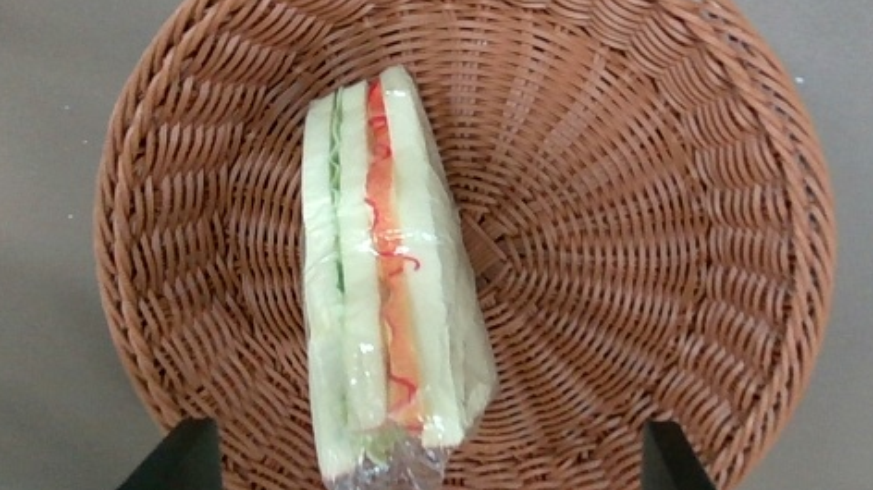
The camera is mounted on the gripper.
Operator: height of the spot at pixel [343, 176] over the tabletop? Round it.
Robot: About 6 cm.
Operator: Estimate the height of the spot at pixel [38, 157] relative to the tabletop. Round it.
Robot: About 0 cm.
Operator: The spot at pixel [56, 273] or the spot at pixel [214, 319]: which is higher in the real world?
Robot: The spot at pixel [214, 319].
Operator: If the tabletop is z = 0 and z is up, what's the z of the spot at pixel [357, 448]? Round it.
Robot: About 13 cm.
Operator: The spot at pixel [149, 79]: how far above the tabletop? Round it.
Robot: About 5 cm.
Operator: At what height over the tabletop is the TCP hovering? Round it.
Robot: About 18 cm.
